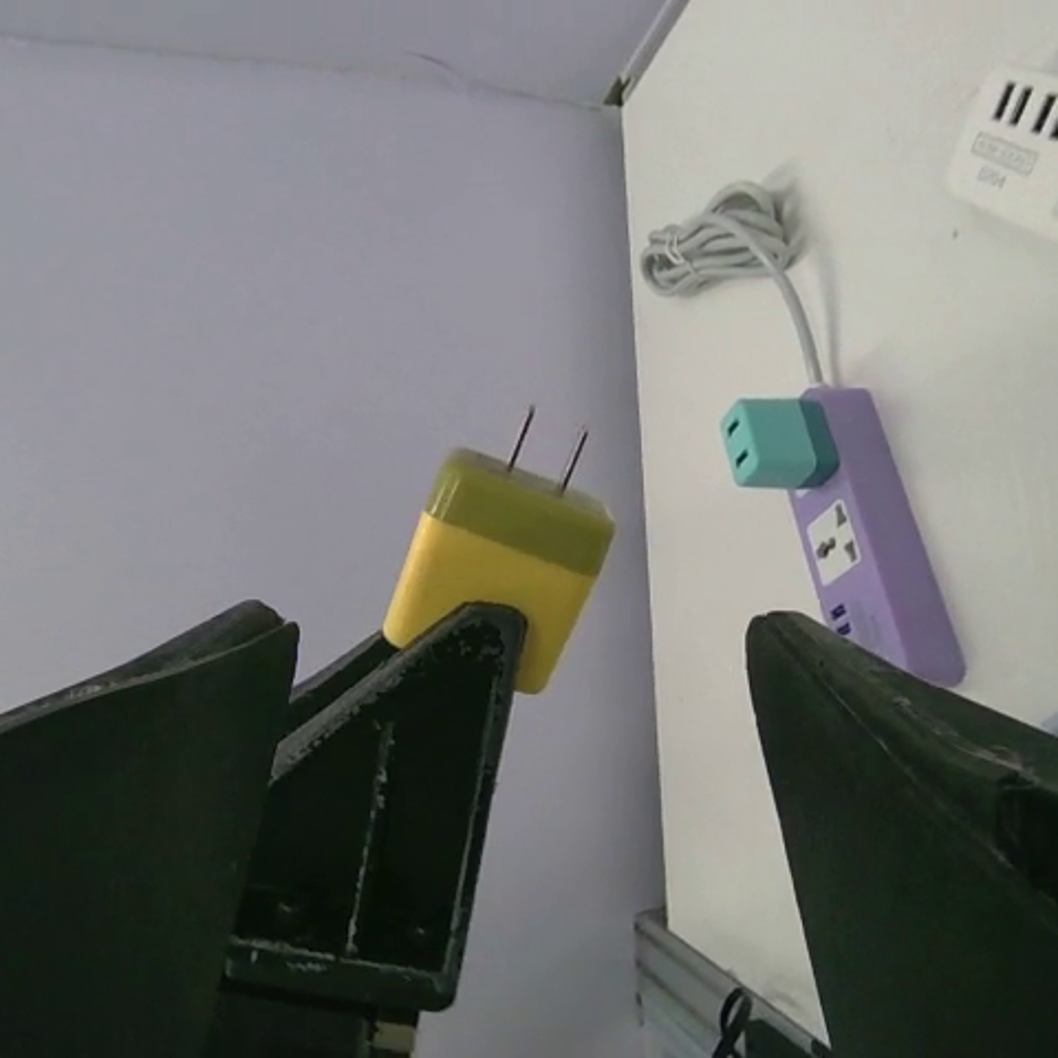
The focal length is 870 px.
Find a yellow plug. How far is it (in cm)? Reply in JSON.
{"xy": [510, 538], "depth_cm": 18.3}
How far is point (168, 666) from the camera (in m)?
0.11
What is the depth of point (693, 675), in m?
0.64
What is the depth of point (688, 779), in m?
0.65
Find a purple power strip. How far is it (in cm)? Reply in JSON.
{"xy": [878, 589], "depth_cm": 39.0}
